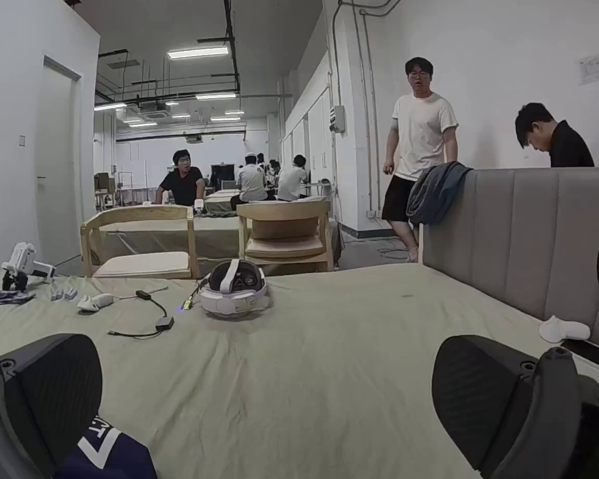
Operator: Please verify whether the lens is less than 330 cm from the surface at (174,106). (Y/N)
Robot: N.
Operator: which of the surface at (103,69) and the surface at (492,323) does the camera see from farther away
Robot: The surface at (103,69).
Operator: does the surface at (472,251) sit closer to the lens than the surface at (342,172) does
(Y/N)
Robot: Y.
